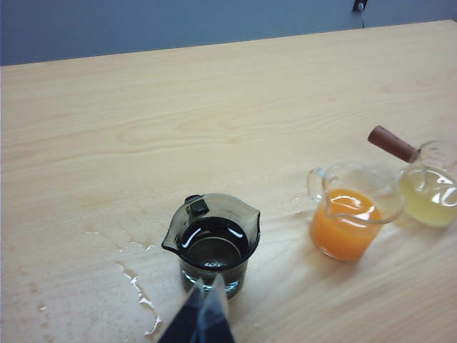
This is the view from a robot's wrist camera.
Distance from the end of the fingers to the smoky measuring cup, please. Approx. 143 millimetres
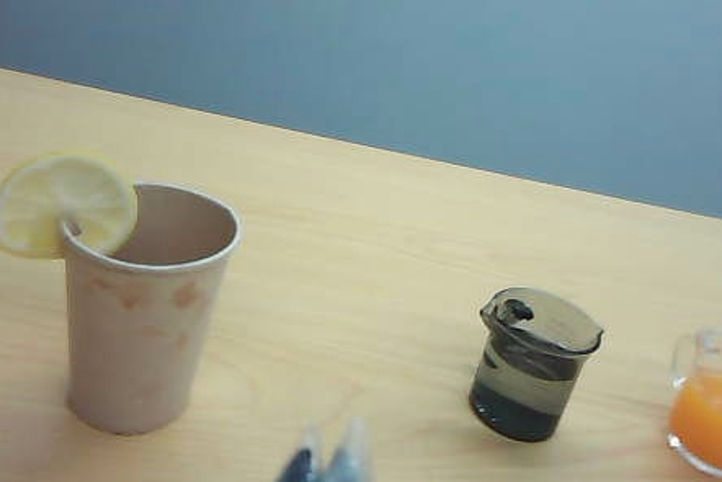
Distance from the end of the fingers to the paper cup seen at (146,306), please. Approx. 221 millimetres
